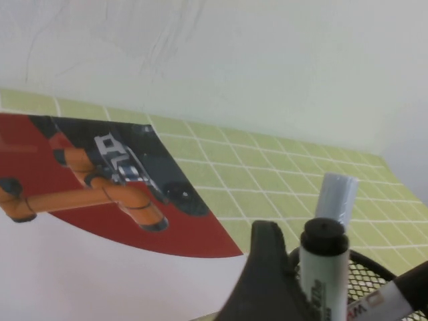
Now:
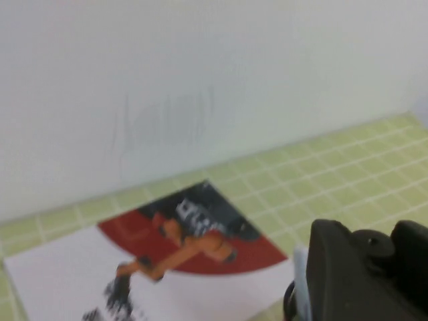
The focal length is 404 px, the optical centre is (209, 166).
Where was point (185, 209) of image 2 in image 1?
[107, 145]
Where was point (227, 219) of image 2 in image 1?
[164, 178]
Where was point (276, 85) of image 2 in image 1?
[277, 38]
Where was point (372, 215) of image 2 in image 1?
[348, 239]
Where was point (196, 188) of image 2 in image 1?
[132, 128]
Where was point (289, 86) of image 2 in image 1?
[290, 49]
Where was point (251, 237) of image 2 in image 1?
[194, 211]
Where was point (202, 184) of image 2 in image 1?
[142, 127]
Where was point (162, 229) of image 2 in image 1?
[61, 156]
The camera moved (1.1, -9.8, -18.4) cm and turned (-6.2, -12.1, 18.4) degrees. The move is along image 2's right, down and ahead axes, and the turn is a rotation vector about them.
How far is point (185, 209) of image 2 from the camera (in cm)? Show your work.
Match in image 1: (107, 145)
Lens distortion: small
With the camera's turn undone = (107, 145) rotated by (6.2, 12.1, -18.4) degrees = (184, 122)
Shift in y = 122 - 209 = -87 px
Pixels from centre = 122 - 166 = -44 px
Depth = (focal length * move down - pixels from centre * move ahead) / shift = (404 * (-9.8) - (-44) * (-18.4)) / (-87) = (-3959.2 - 809.6) / (-87) = -4768.8 / (-87) = 54.8 cm
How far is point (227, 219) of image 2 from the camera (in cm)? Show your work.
Match in image 1: (164, 178)
Lens distortion: small
With the camera's turn undone = (164, 178) rotated by (6.2, 12.1, -18.4) degrees = (247, 135)
Shift in y = 135 - 219 = -84 px
Pixels from centre = 135 - 166 = -31 px
Depth = (focal length * move down - pixels from centre * move ahead) / shift = (404 * (-9.8) - (-31) * (-18.4)) / (-84) = (-3959.2 - 570.4) / (-84) = -4529.6 / (-84) = 53.9 cm
